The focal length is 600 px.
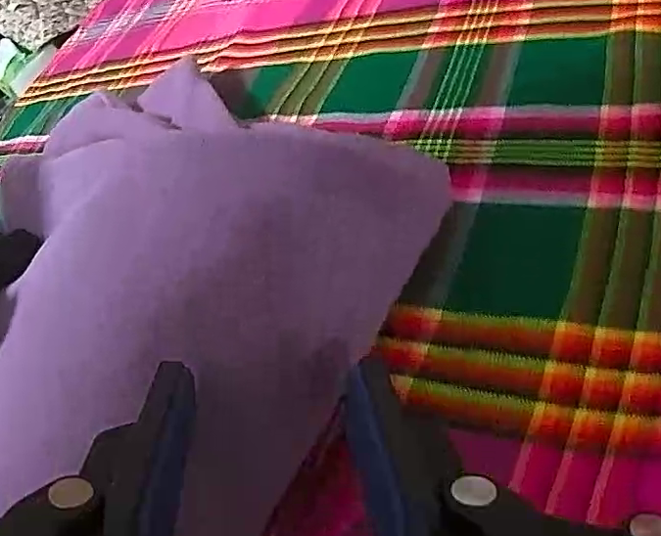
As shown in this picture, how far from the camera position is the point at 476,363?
0.150 meters

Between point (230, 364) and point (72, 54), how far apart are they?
39.1 cm

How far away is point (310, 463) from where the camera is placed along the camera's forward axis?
6.07 inches

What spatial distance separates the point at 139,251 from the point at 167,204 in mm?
16

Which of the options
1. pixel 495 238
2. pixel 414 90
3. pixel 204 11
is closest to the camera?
pixel 495 238

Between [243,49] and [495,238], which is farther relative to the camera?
[243,49]

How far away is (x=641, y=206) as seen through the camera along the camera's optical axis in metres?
0.150

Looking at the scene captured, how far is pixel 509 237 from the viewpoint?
0.542 feet

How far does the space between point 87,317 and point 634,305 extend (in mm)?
145

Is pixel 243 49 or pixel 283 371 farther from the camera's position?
pixel 243 49

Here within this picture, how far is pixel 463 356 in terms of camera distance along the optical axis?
0.498ft

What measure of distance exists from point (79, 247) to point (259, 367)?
7.1 centimetres

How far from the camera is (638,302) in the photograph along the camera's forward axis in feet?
0.448

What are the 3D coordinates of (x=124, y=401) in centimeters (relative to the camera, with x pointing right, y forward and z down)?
(-5.1, 14.3, 3.4)

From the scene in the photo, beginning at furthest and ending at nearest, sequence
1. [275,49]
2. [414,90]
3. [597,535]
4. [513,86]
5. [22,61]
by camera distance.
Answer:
[22,61] → [275,49] → [414,90] → [513,86] → [597,535]

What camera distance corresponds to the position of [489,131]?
7.47 inches

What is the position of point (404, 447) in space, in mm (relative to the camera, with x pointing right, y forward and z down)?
(12, 93, 29)

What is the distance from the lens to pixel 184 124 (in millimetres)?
244

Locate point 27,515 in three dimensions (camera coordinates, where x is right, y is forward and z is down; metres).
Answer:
(-0.041, 0.071, 0.035)

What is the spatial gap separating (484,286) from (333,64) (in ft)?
0.448

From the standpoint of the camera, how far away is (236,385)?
0.472 feet

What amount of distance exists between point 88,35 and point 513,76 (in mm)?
377

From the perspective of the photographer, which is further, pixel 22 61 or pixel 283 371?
pixel 22 61
